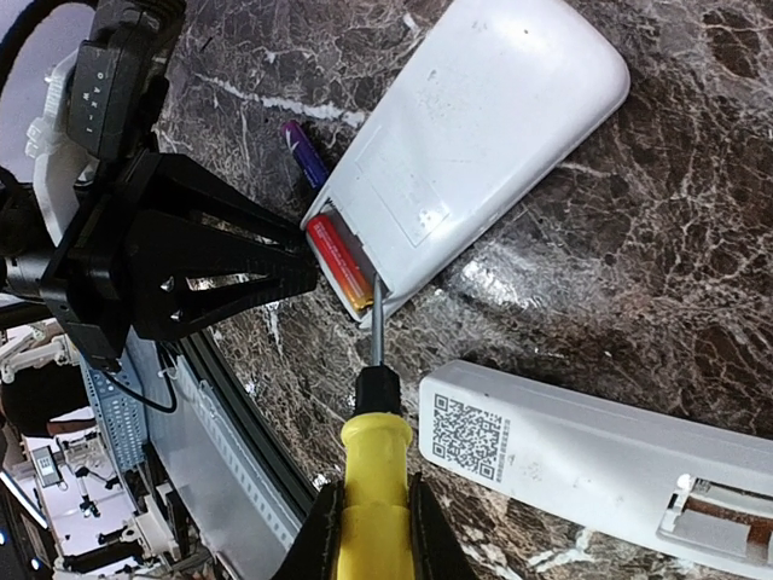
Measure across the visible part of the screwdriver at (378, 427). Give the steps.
True span ≈ 1.7 cm
Opposite edges: (343, 427), (410, 427)
Span in pixels = 410 - 343 = 67 px
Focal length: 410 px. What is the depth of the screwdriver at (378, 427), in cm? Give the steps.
Distance = focal length * true span / span in pixels = 410 * 1.7 / 67 = 10.4 cm
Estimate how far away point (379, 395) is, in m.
0.11
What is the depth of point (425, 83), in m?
0.11
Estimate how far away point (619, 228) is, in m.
0.10
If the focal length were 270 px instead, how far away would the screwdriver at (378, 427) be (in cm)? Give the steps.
Distance = focal length * true span / span in pixels = 270 * 1.7 / 67 = 6.9 cm
